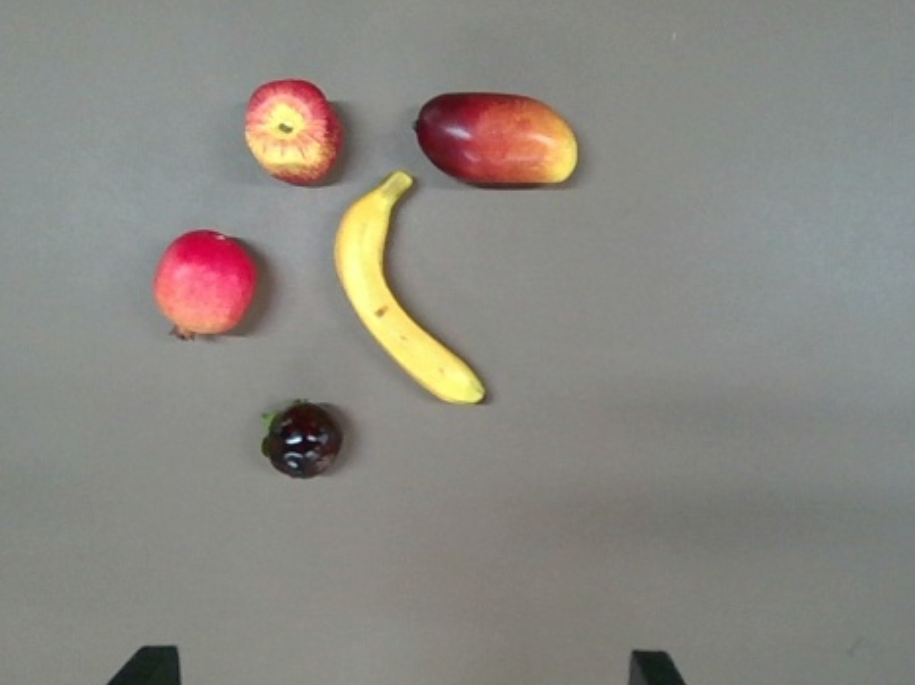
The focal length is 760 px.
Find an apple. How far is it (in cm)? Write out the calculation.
Position in the image: (291, 118)
Edge pixels: (294, 79), (294, 183)
Apparent size = 183 - 79 = 104 px
True size ~ 7.3 cm
Distance = focal length * true size / apparent size = 760 * 7.3 / 104 = 53.3 cm
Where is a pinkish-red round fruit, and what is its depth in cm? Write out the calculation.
Position in the image: (207, 275)
Edge pixels: (195, 233), (215, 333)
Apparent size = sqrt((215 - 195)**2 + (333 - 233)**2) = 102 px
True size ~ 7.6 cm
Distance = focal length * true size / apparent size = 760 * 7.6 / 102 = 56.6 cm
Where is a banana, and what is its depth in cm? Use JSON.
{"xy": [430, 364], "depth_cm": 59.6}
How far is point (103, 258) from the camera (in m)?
0.63
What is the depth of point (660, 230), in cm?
60.8
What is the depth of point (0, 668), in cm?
68.9
